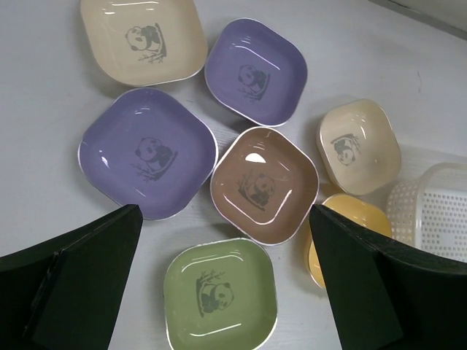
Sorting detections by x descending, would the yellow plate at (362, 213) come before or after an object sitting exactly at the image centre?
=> Before
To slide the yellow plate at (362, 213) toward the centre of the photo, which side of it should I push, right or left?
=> Right
